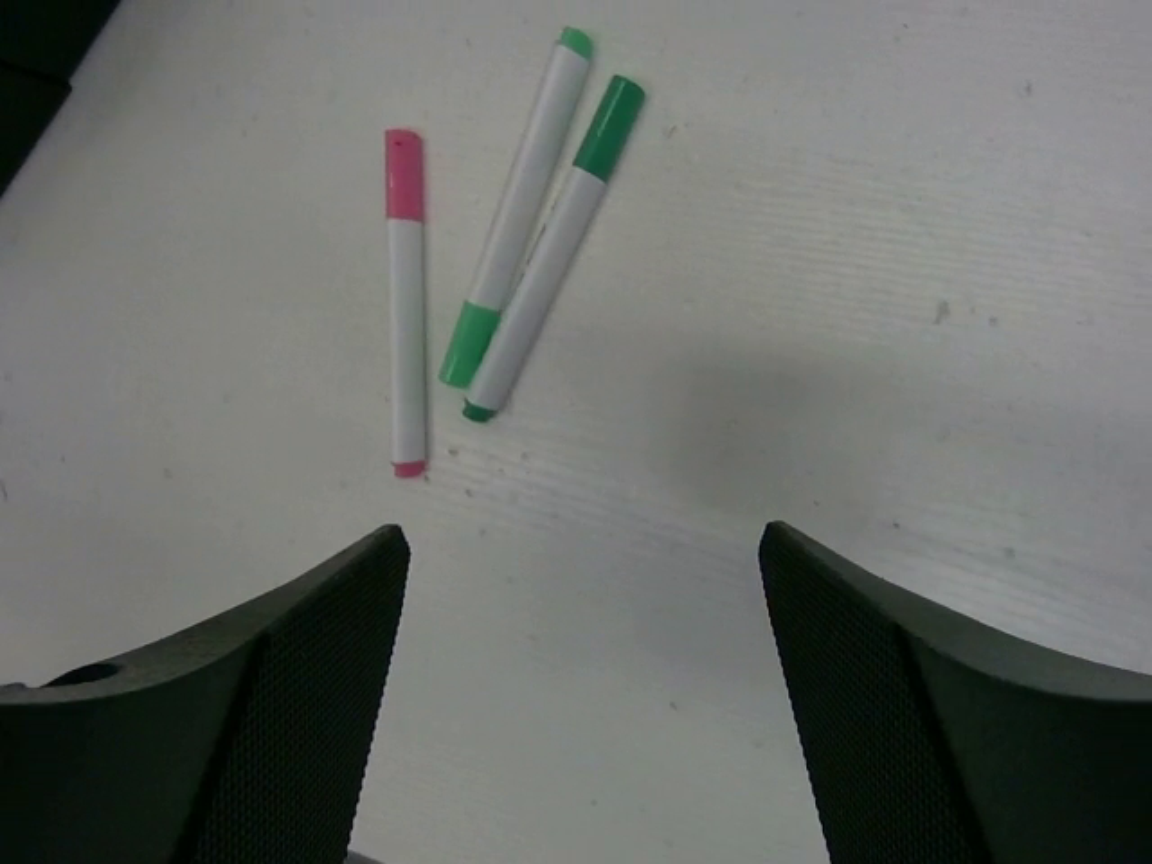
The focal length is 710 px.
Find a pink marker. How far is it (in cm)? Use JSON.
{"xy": [402, 144], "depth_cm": 24.1}
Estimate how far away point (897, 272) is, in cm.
21.4
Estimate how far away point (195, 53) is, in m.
0.26
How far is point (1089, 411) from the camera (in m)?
0.21
